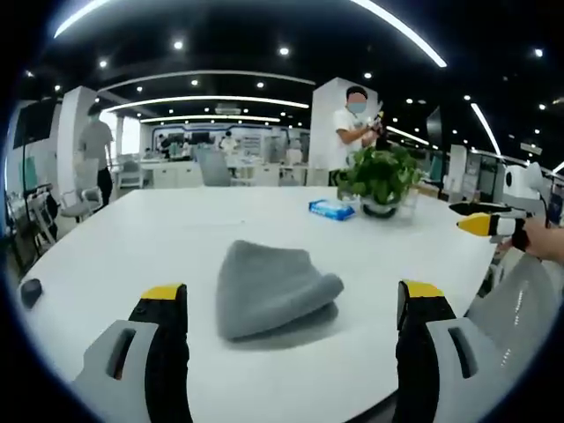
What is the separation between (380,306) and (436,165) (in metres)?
1.923

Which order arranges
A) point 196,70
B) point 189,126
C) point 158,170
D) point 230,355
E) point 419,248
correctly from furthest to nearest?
point 189,126, point 196,70, point 158,170, point 419,248, point 230,355

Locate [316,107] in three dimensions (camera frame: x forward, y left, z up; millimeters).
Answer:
(3946, -656, 2280)

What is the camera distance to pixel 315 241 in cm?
50.3

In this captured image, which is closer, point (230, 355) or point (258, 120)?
point (230, 355)

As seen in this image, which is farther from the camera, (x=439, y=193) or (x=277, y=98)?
(x=277, y=98)

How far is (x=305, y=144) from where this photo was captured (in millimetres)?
5308

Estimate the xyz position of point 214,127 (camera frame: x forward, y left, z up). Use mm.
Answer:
(5014, 2254, 2357)

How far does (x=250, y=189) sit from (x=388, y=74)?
387.7cm

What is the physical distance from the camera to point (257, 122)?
533.0 cm

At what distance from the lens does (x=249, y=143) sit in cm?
522.8

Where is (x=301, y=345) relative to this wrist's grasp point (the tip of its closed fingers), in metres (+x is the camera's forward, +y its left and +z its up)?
(0.068, -0.019, -0.131)

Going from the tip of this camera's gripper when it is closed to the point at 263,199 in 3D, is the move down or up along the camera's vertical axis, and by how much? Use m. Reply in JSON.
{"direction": "up", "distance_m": 0.076}

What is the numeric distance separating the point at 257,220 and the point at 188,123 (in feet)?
18.699

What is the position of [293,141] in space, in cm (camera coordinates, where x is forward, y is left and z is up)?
(529.8, -14.7, 187.3)

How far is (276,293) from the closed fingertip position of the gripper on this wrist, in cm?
16.4

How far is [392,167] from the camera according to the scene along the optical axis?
0.622 m

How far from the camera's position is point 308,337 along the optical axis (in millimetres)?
204

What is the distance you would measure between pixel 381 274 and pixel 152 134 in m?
6.613

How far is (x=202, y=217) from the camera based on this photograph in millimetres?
600

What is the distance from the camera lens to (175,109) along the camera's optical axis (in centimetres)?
454.2

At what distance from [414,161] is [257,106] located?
17.722 feet

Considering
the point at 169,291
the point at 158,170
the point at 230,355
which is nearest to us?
the point at 169,291

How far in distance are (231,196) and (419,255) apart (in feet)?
2.755

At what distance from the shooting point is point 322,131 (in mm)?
3790

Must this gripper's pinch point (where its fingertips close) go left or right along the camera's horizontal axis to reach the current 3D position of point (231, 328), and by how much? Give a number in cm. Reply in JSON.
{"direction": "left", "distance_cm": 7.1}
